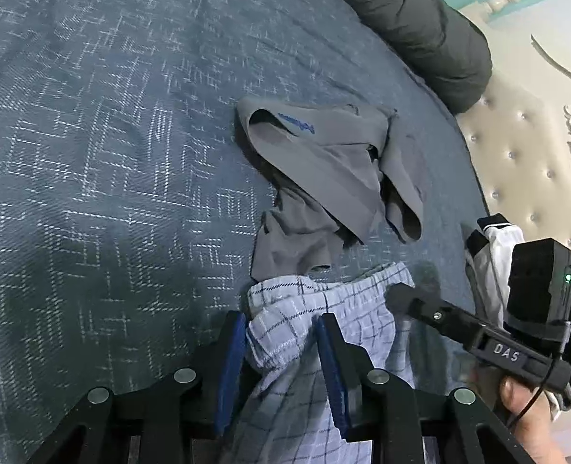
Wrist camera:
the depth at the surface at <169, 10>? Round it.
15 cm or so.

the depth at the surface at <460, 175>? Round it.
60 cm or so.

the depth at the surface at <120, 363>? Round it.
9 cm or so.

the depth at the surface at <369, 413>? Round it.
6 cm or so.

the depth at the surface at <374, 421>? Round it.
6 cm or so.

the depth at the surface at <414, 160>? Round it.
27 cm or so.

